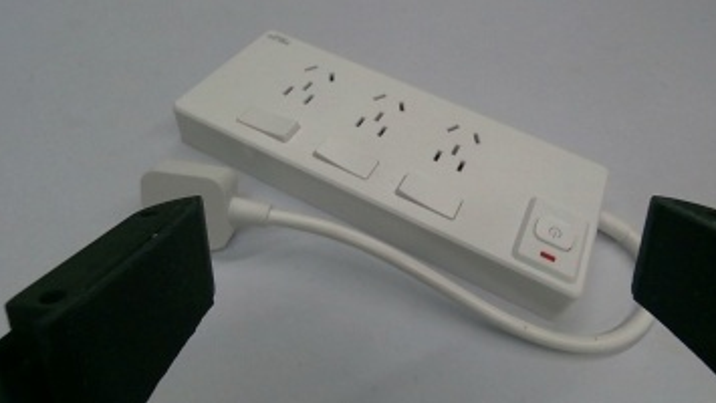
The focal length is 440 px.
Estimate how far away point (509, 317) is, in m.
0.186
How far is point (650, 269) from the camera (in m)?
0.088
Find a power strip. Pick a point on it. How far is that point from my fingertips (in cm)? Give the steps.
Where the fingertips would meet: pixel (432, 215), depth ≈ 11.2 cm
Power strip: pixel (450, 184), depth ≈ 20.8 cm
Ahead = object depth − fingertip depth = 20.8 − 11.2 = 9.6 cm
Right of the fingertips ≈ 1.7 cm
Down from the fingertips ≈ -1.3 cm
Distance = √(ahead² + right² + down²) = √(9.6² + 1.7² + (-1.3)²) = 9.8 cm
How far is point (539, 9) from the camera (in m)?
0.369
